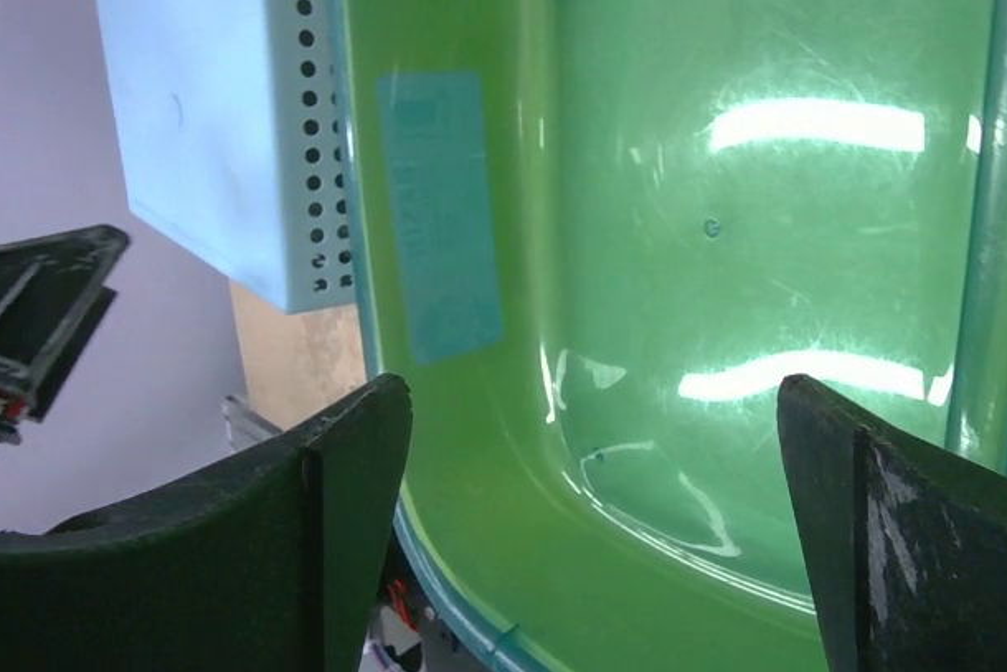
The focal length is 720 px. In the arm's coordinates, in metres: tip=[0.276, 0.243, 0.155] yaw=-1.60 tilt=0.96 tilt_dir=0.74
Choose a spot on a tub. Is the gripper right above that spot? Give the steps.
Tub: pixel (746, 236)
Spot straight below the gripper: (877, 282)
Offset right in the picture: about -0.052 m
Offset up in the picture: about 0.009 m
Picture right, in the arm's axes = (cos(yaw), sin(yaw)) = (cos(-1.60), sin(-1.60)) = (-0.029, -1.000)
Picture up, in the arm's axes = (-sin(yaw), cos(yaw)) = (1.000, -0.029)
Move = offset right * picture right + offset up * picture up = -0.052 * (-0.029, -1.000) + 0.009 * (1.000, -0.029) = (0.011, 0.052) m
Goal = tip + move = (0.276, 0.243) + (0.011, 0.052) = (0.287, 0.295) m
Distance to move = sqrt(0.011^2 + 0.052^2) = 0.053 m
Lined up (within 0.02 m)? 0.053 >= 0.02, so no
